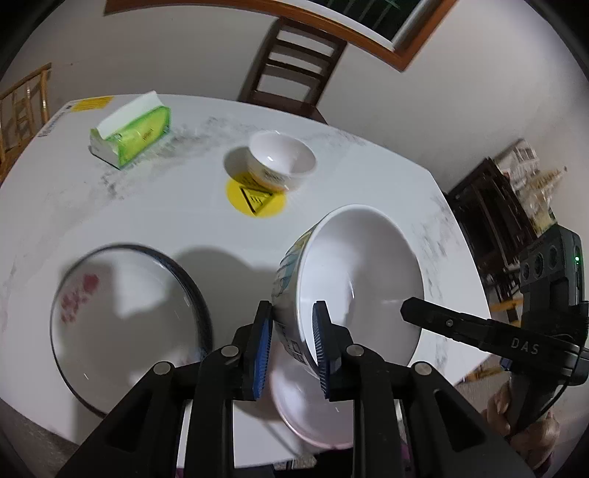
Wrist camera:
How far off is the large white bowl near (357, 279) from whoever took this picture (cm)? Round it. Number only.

17

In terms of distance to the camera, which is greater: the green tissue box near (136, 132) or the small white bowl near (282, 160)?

small white bowl

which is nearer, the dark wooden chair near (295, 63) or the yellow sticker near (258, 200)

yellow sticker

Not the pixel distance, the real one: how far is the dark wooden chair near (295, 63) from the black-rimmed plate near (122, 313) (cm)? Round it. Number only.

113

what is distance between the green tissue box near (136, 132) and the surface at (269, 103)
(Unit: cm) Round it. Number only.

78

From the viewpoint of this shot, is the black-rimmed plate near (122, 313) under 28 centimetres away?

Yes

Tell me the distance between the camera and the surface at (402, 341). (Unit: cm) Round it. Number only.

14

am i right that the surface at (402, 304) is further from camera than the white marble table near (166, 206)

No

